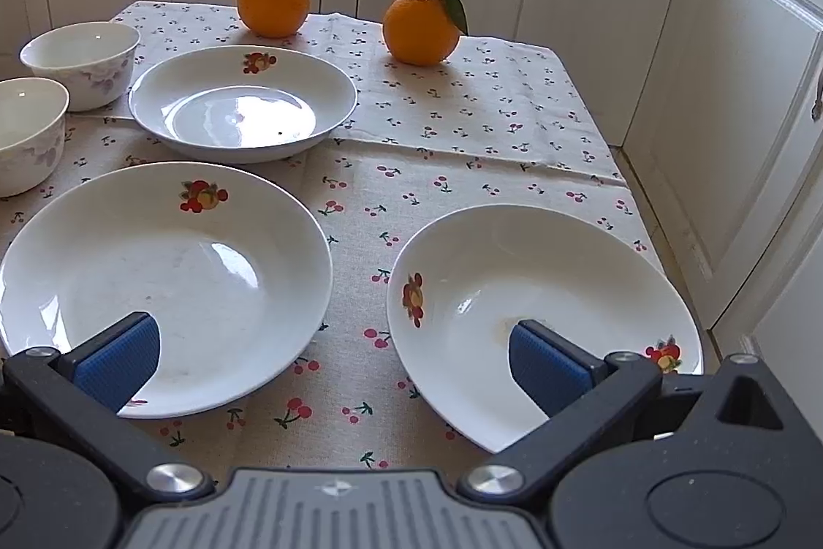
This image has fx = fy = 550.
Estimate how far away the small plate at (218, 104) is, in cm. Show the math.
Actual size: about 17.8 cm
Edge pixels: (129, 105), (354, 105)
Apparent size = 354 - 129 = 225 px
Depth = focal length * actual size / apparent size = 550 * 17.8 / 225 = 43.5 cm
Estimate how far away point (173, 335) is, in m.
0.269
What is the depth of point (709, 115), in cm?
92.0
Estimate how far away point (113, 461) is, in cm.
5.8
